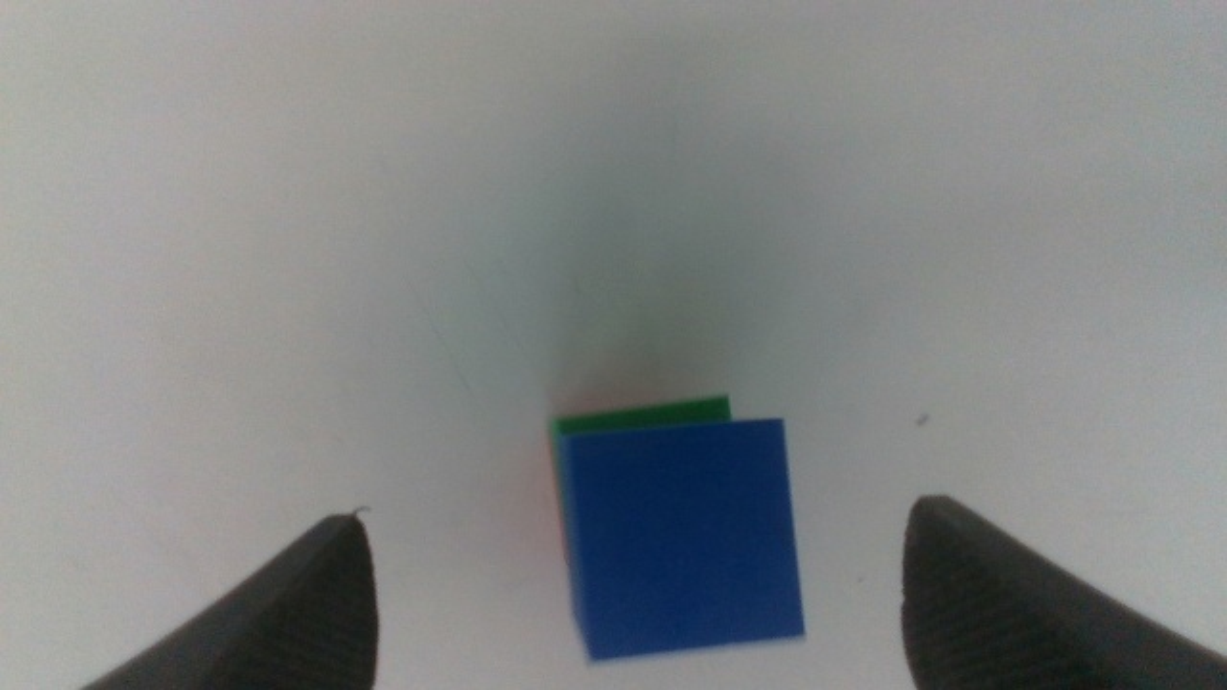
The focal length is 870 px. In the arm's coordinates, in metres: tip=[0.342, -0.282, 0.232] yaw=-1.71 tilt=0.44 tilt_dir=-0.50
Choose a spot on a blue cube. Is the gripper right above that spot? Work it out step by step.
Blue cube: at (683, 537)
Where the gripper would land: (573, 492)
Error right in the picture ≈ 0.026 m
Error up in the picture ≈ -0.012 m
Picture right, in the arm's axes = (cos(yaw), sin(yaw)) = (cos(-1.71), sin(-1.71)) = (-0.139, -0.990)
Picture up, in the arm's axes = (-sin(yaw), cos(yaw)) = (0.990, -0.139)
Move = error right × picture right + error up × picture up = 0.026 × (-0.139, -0.990) + (-0.012) × (0.990, -0.139) = (-0.015, -0.024) m
New position = tip + move = (0.342, -0.282) + (-0.015, -0.024) = (0.327, -0.306) m
Distance to move = √((-0.015)² + (-0.024)²) = 0.028 m
Lined up (within 0.02 m)? 0.028 ≥ 0.02, so no
